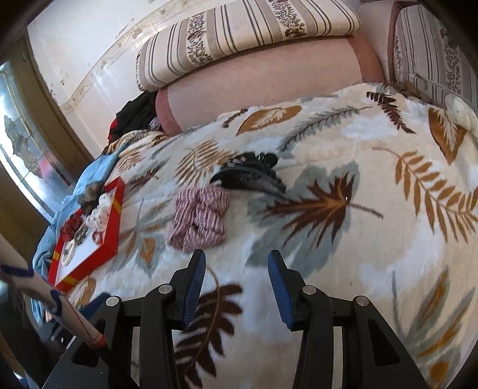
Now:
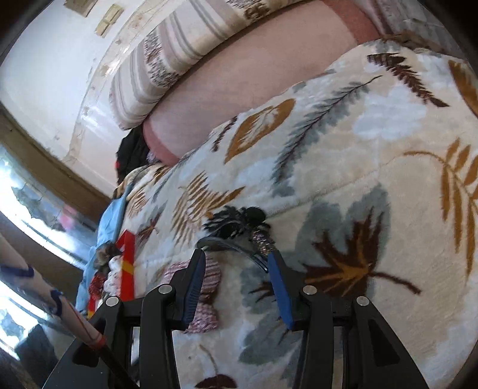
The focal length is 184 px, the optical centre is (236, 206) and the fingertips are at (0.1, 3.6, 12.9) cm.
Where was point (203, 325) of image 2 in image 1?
[208, 240]
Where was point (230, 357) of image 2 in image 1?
[235, 264]
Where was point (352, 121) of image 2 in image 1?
[341, 127]
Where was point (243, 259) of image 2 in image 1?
[250, 193]
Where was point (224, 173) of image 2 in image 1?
[236, 141]
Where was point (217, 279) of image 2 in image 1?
[225, 206]
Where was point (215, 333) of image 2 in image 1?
[218, 249]
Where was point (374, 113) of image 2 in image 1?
[358, 125]
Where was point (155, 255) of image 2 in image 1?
[153, 194]
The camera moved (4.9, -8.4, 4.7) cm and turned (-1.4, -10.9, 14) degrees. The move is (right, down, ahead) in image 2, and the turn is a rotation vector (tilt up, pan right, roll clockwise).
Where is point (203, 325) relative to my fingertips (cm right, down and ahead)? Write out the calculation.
In image 1: (208, 240)
Lens distortion: too large to triangulate
Depth: about 14.1 cm
Right of the camera: about -2.9 cm
Down from the camera: about 10.9 cm
Offset = (right, down, depth) - fingertips = (-2.9, 10.9, 14.1) - (0.1, 3.6, 12.9) = (-3.0, 7.3, 1.2) cm
Is that point where the fingertips would close? no
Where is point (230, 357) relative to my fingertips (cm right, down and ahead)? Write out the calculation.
In image 1: (235, 264)
Lens distortion: too large to triangulate
Depth: about 12.0 cm
Right of the camera: about -0.5 cm
Down from the camera: about 13.1 cm
Offset = (right, down, depth) - fingertips = (-0.5, 13.1, 12.0) - (0.1, 3.6, 12.9) = (-0.6, 9.5, -0.9) cm
Is that point where the fingertips would close? no
